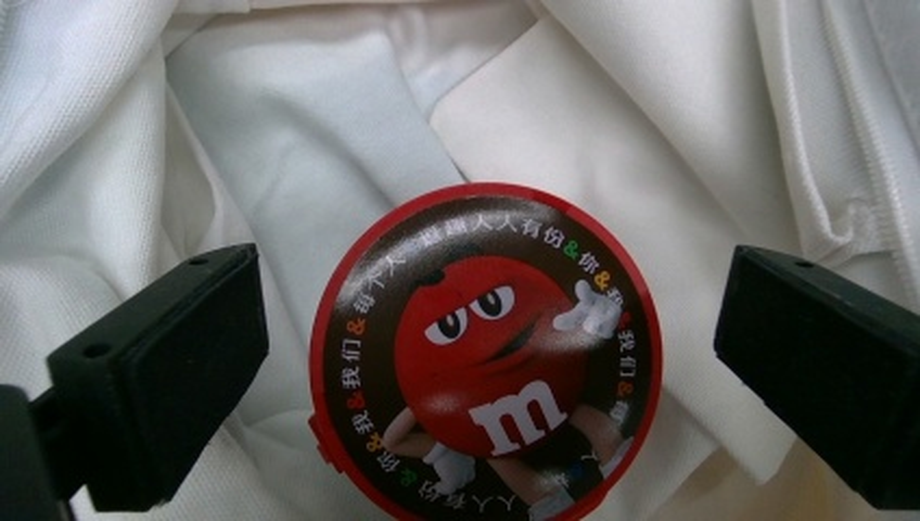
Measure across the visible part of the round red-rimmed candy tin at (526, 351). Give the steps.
Actual size ~ 6.3 cm
Edges: (311, 351), (660, 351)
Size in pixels = 660 - 311 = 349 px
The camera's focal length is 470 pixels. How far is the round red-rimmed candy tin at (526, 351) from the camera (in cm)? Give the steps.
Depth = focal length * actual size / size in pixels = 470 * 6.3 / 349 = 8.5 cm
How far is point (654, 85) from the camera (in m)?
0.139
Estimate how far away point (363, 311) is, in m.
0.082
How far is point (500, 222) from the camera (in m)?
0.085
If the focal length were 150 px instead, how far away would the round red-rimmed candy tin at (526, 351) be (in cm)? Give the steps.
Depth = focal length * actual size / size in pixels = 150 * 6.3 / 349 = 2.7 cm
